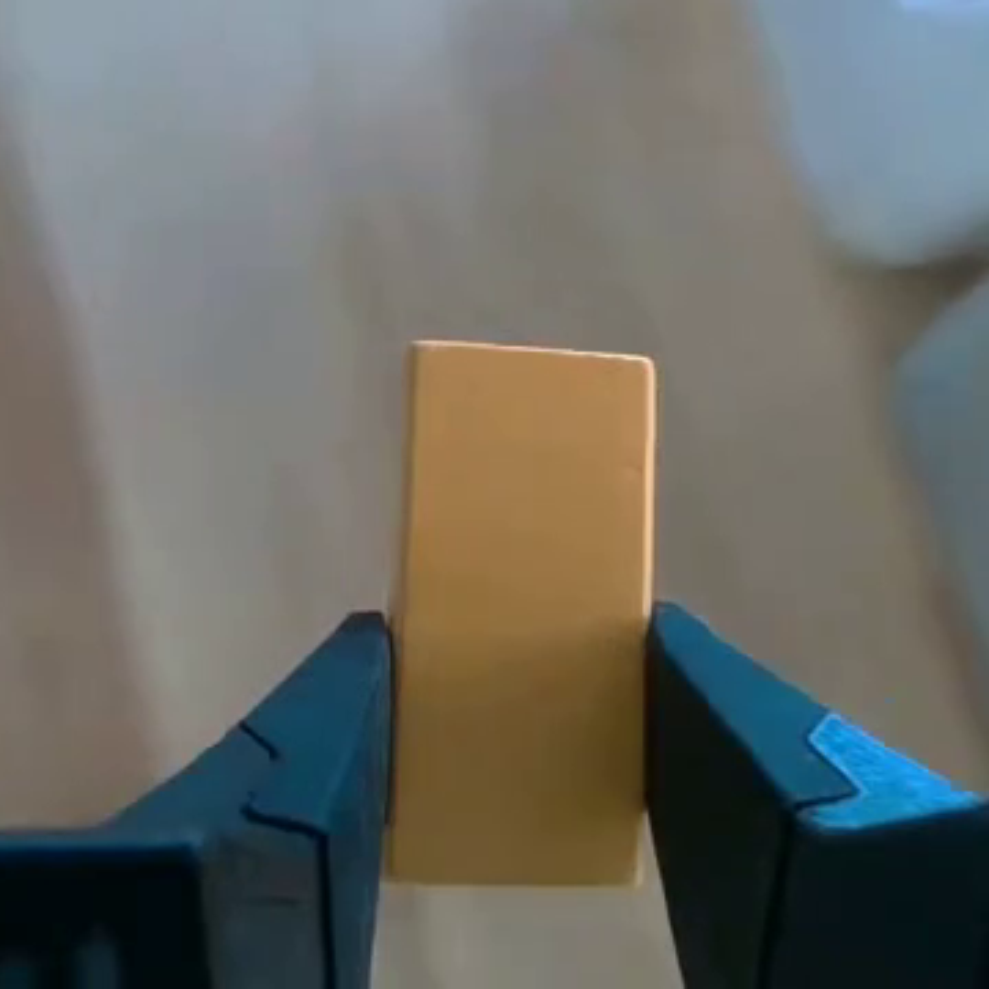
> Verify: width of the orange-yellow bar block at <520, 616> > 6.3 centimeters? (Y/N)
N
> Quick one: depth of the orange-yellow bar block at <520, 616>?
About 9.6 centimeters.
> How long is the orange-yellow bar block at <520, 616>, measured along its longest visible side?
around 5.8 centimeters
